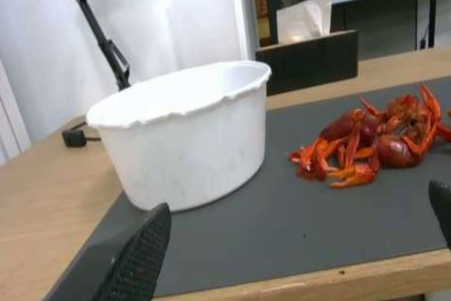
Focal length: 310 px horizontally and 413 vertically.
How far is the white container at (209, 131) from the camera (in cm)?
35.5
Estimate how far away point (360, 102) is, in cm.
56.2
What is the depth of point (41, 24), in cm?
83.8
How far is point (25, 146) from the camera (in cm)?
78.5
